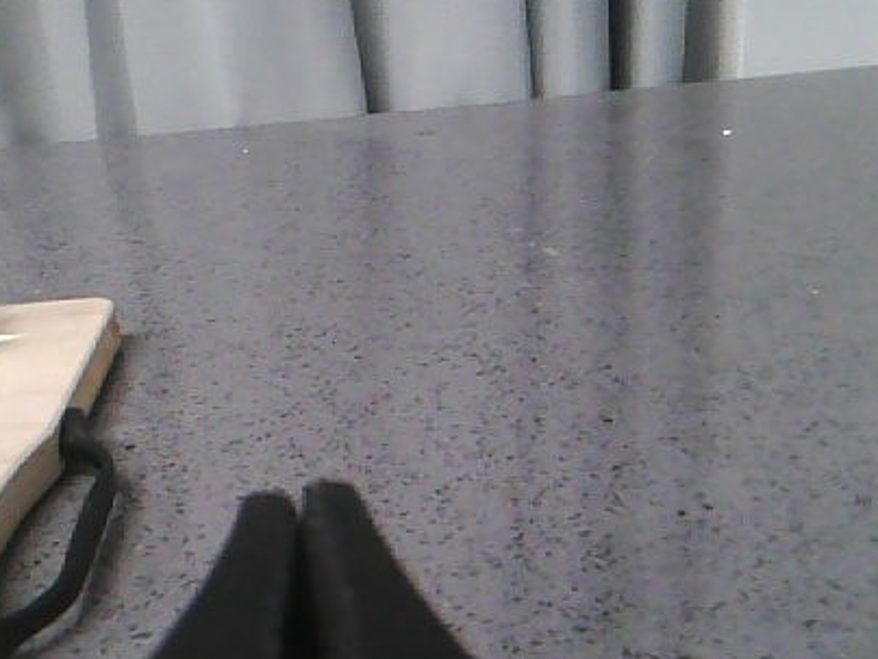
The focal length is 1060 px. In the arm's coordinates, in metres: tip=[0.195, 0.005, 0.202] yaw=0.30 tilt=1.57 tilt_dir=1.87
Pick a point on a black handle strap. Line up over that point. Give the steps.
Black handle strap: pixel (88, 536)
Spot straight below the gripper: below the image
Gap right in the image ~ -0.064 m
Gap up in the image ~ 0.133 m
Image right, in the arm's axes = (cos(yaw), sin(yaw)) = (cos(0.30), sin(0.30)) = (0.955, 0.296)
Image up, in the arm's axes = (-sin(yaw), cos(yaw)) = (-0.296, 0.955)
Move = gap right * image right + gap up * image up = -0.064 * (0.955, 0.296) + 0.133 * (-0.296, 0.955) = (-0.100, 0.108) m
Target = tip + move = (0.195, 0.005) + (-0.100, 0.108) = (0.095, 0.113) m
Length of the move = sqrt((-0.100)**2 + 0.108**2) = 0.147 m
Lined up before the move (within 0.02 m)? 0.147 >= 0.02, so no
